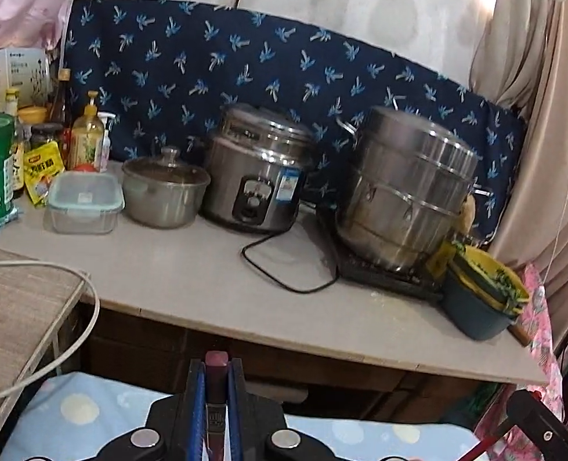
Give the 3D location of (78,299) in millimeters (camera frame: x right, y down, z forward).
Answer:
(-274, 89, 415)

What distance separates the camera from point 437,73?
3.055ft

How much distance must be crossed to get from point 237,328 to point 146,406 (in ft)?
0.590

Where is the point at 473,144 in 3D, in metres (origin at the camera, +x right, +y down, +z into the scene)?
(0.612, -0.284, 1.003)

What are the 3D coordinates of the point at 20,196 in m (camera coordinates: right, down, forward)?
(-0.580, -0.095, 0.640)

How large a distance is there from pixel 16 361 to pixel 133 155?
85.1 centimetres

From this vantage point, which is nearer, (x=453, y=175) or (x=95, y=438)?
(x=95, y=438)

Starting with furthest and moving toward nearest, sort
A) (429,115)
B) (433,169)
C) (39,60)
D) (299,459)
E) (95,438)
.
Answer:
(429,115), (39,60), (433,169), (95,438), (299,459)

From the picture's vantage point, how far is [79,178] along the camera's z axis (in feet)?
2.124

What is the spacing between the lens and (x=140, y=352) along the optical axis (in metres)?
0.648

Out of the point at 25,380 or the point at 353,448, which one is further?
the point at 353,448

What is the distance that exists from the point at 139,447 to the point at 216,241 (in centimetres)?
67.4

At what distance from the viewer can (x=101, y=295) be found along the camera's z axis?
462 millimetres

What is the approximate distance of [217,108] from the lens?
3.101 feet

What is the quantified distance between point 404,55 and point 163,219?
90.7cm

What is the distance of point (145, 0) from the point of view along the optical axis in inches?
30.75

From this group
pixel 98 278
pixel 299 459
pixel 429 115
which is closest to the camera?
pixel 299 459

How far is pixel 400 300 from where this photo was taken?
0.759m

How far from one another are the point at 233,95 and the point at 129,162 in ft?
1.257

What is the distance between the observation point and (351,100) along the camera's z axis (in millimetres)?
950

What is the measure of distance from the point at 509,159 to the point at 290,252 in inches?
32.41

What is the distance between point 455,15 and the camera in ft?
3.172

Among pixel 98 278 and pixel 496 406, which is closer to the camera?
pixel 98 278
